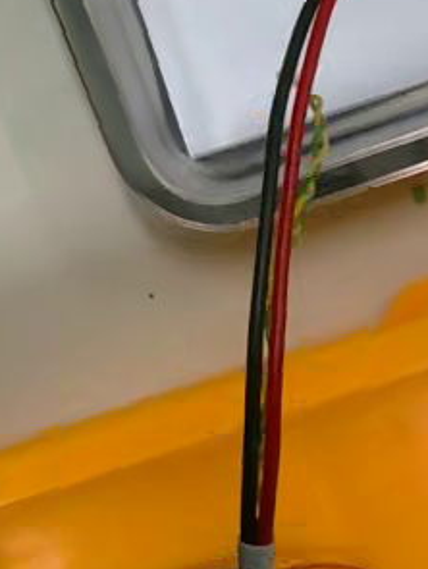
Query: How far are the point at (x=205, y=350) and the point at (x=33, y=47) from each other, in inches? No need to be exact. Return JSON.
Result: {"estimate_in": 5}
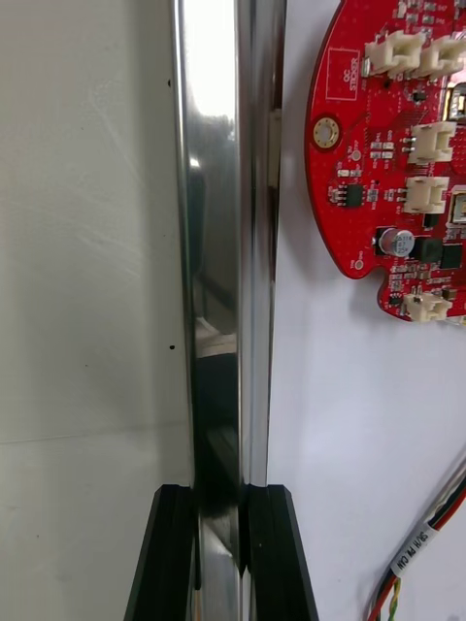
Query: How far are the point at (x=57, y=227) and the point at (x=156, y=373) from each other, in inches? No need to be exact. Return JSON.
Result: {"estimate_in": 2}
